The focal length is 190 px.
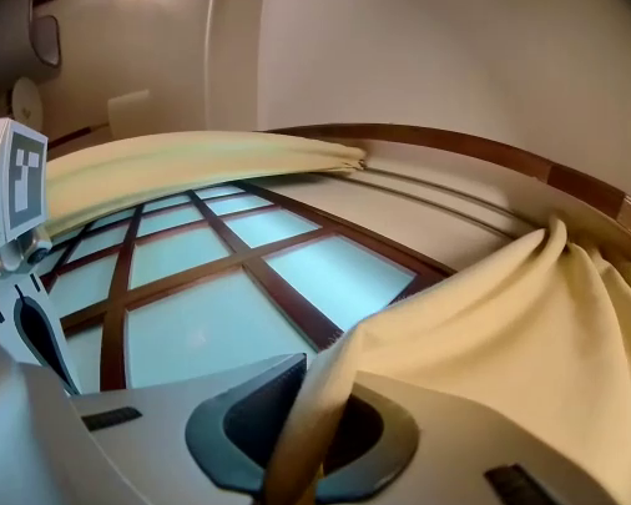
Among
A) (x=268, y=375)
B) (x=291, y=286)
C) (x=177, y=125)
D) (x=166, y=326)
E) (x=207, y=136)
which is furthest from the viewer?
(x=177, y=125)

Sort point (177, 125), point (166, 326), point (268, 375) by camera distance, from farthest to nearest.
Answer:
1. point (177, 125)
2. point (166, 326)
3. point (268, 375)

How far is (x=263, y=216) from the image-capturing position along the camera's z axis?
0.596 m

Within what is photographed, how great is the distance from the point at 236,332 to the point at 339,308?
5.85 inches

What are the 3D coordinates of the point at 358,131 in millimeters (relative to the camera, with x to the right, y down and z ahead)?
(172, -482, 670)

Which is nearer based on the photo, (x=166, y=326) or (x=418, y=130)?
(x=166, y=326)

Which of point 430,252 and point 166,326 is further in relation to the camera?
point 430,252

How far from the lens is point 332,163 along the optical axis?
726 mm

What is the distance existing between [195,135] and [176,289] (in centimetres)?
40.0

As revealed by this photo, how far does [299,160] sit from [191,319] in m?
0.583

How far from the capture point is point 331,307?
0.886 feet

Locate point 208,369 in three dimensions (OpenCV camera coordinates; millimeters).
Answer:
(-119, 131, 171)

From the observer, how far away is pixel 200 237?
45.0cm

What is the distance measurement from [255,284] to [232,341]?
11.0cm

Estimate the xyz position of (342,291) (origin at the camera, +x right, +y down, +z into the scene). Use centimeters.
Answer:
(4.4, 6.4, 30.4)

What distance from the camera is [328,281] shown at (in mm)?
325

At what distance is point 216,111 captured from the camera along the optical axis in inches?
66.53

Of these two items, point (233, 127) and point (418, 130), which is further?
point (233, 127)

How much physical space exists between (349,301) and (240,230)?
36.6 centimetres

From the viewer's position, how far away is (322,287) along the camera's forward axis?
0.309 m

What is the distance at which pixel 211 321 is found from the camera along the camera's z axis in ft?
0.758

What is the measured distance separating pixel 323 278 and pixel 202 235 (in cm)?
36.3

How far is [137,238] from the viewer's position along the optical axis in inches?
16.82
